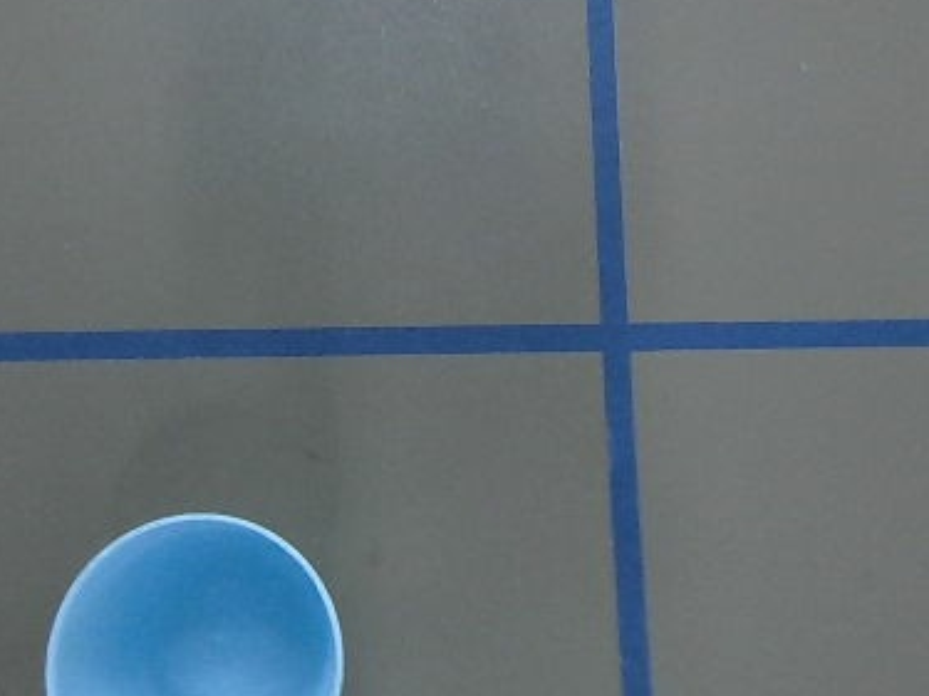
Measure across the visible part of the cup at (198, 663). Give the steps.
Actual span ≈ 8.1 cm
Endpoints: (48, 663), (343, 663)
Apparent span = 343 − 48 = 295 px
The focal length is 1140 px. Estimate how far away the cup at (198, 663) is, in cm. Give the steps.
Depth = focal length × actual span ÷ apparent span = 1140 × 8.1 ÷ 295 = 31.3 cm
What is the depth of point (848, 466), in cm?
35.6
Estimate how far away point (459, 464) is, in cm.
35.5
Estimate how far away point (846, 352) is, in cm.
36.8
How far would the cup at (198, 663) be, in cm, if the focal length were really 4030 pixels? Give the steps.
Depth = focal length × actual span ÷ apparent span = 4030 × 8.1 ÷ 295 = 110.7 cm
